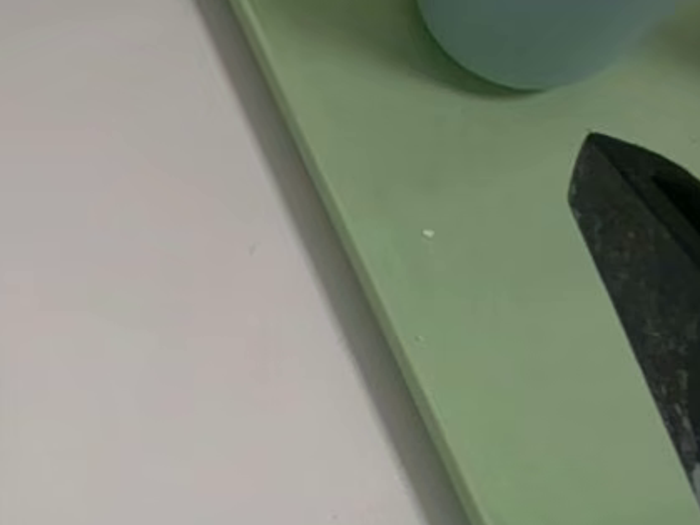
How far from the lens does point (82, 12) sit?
31.2 cm

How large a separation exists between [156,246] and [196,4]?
0.265ft

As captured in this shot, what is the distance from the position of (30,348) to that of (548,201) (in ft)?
0.497

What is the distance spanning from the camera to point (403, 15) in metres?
0.336

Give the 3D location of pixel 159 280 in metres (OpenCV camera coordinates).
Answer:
(-0.051, 0.005, 0.288)

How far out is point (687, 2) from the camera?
366mm

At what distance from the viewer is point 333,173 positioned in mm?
311

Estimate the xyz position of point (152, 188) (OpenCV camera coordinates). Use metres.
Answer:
(-0.055, -0.021, 0.298)

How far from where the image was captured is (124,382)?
27.6cm

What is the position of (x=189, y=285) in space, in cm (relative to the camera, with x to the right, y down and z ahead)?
(-4.4, 0.6, 29.0)

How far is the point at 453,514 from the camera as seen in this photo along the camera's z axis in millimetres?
288

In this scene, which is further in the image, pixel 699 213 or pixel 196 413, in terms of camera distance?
pixel 196 413

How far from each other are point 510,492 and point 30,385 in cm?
12.4

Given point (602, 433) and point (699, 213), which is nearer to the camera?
point (699, 213)

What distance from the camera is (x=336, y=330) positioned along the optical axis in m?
0.297

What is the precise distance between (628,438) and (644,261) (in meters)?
0.194

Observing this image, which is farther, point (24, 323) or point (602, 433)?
point (602, 433)

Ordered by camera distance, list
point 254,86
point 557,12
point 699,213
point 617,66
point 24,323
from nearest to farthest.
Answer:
point 699,213 → point 24,323 → point 557,12 → point 254,86 → point 617,66

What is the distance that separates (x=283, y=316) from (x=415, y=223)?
0.154 ft

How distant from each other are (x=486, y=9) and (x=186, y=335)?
0.119 m

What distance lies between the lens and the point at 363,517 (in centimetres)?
28.1

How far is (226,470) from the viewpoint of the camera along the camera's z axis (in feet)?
0.903

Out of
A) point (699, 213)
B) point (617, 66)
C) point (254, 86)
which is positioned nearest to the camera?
point (699, 213)
